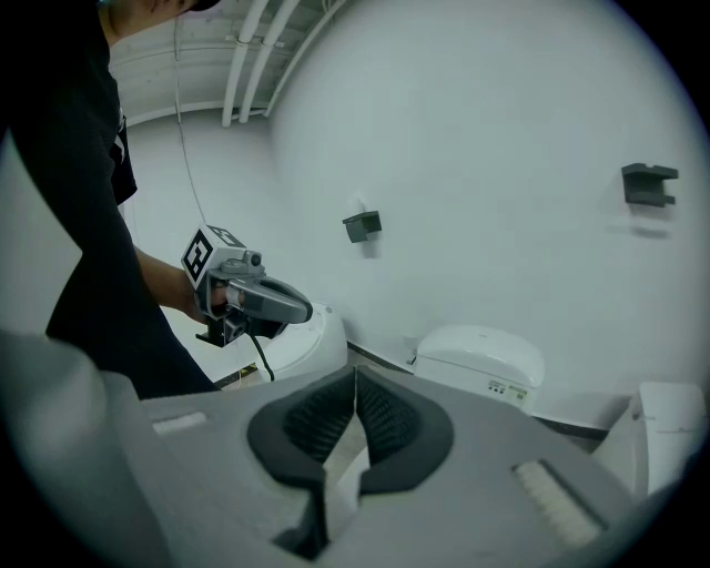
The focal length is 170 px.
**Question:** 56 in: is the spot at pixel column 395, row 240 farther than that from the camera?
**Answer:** No

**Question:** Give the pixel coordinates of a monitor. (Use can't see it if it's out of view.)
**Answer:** can't see it

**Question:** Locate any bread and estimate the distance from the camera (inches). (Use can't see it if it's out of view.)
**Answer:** can't see it

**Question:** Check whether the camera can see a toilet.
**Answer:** Yes

